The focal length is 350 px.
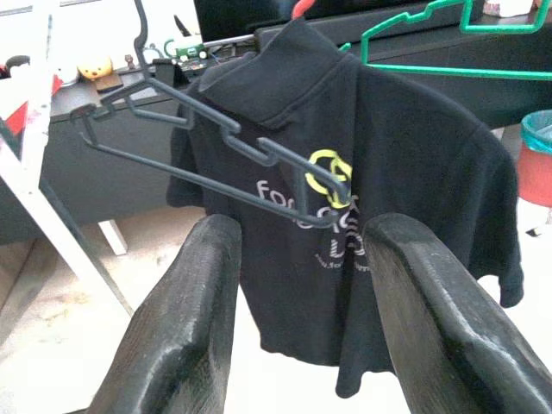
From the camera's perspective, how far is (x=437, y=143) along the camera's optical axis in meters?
0.29

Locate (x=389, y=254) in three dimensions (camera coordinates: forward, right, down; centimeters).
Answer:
(8.1, 2.5, 1.1)

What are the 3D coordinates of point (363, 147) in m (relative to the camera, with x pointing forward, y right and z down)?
(0.322, 0.076, -0.054)

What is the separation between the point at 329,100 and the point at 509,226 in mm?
186

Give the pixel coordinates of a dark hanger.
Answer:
[207, 147]

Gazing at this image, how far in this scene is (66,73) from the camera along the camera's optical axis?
103.6 cm

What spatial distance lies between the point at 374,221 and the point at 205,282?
5.1 cm

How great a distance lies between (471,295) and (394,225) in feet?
0.09

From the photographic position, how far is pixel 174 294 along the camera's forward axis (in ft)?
0.21

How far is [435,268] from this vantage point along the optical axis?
68mm

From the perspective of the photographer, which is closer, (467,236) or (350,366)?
(467,236)

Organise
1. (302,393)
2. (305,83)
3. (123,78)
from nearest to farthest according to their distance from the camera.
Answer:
(305,83)
(302,393)
(123,78)

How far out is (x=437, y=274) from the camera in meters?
0.07

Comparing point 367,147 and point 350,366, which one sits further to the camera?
point 350,366

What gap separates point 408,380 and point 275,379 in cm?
84.7

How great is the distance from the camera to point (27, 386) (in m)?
0.87

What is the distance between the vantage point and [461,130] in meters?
0.28

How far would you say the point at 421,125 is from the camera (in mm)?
291
